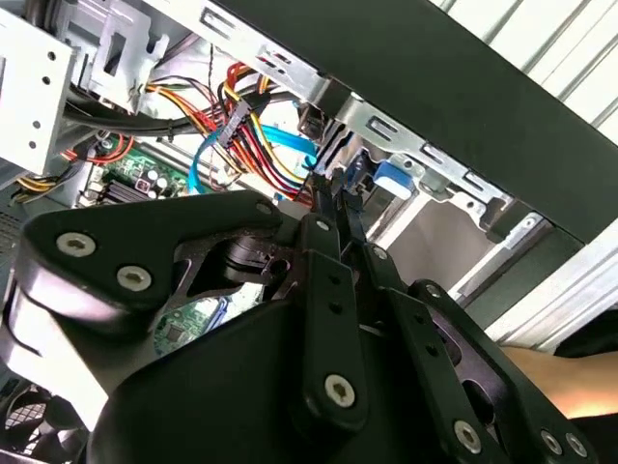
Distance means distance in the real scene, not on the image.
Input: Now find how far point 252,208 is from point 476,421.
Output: Just about 7.4 cm.
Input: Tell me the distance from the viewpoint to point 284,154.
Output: Roughly 30.8 cm from the viewpoint.
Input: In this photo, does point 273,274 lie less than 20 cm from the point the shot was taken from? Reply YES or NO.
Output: YES
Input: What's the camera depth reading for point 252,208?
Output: Close to 10.9 cm.
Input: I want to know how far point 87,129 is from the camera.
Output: Roughly 27.1 cm.
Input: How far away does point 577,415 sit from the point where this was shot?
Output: About 40.8 cm.
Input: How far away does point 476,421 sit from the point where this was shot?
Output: The depth is 7.1 cm.
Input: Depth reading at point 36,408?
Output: 34.3 cm.
